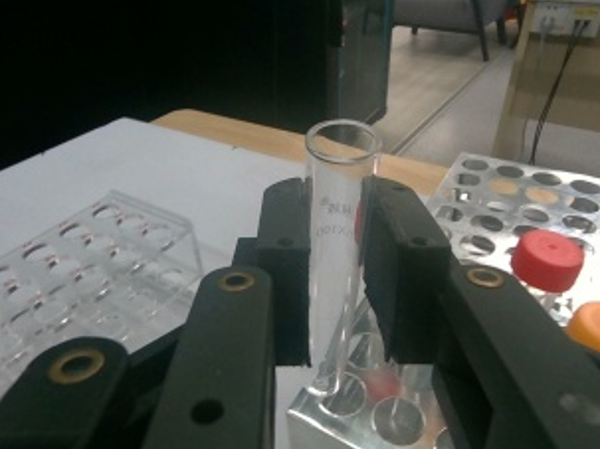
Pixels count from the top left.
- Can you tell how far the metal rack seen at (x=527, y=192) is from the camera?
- 27.9 cm, roughly.
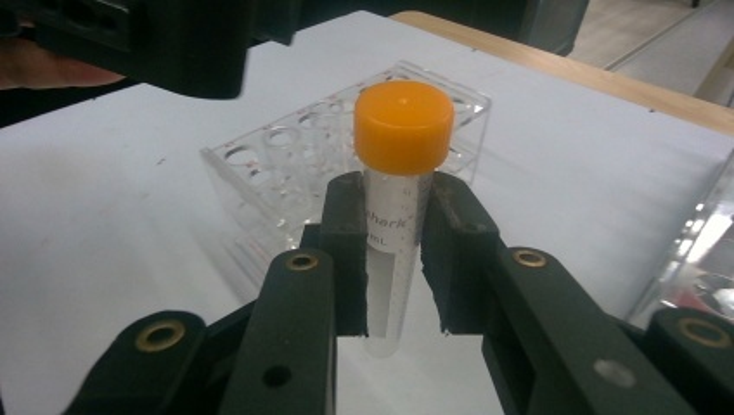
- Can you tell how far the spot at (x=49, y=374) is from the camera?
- 19.0 cm, roughly.
